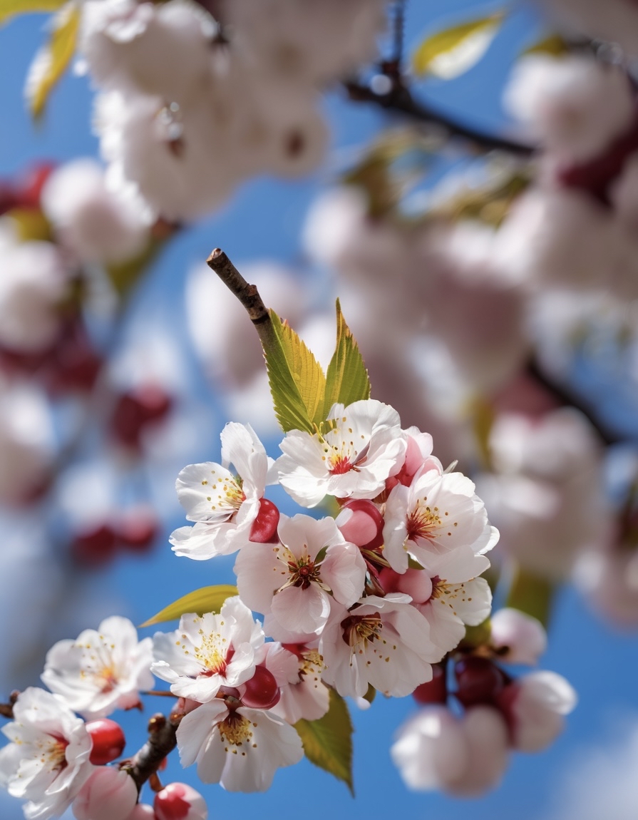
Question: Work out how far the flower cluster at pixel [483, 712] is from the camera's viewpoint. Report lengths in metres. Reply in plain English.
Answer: In this image, the depth of the flower cluster at pixel [483, 712] is roughly 0.296 metres.

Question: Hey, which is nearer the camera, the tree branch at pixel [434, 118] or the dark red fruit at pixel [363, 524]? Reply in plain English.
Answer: Looking at the tree branch at pixel [434, 118] and the dark red fruit at pixel [363, 524], what sits nearer the lens is the dark red fruit.

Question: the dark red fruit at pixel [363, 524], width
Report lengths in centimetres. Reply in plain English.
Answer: The dark red fruit at pixel [363, 524] is roughly 1.1 centimetres across.

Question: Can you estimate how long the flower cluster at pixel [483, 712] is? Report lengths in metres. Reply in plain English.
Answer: From one end to the other, the flower cluster at pixel [483, 712] is roughly 0.054 metres.

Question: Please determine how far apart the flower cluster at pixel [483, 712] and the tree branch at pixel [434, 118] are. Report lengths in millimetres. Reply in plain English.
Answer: The vector from the flower cluster at pixel [483, 712] to the tree branch at pixel [434, 118] has a length of 294 millimetres.

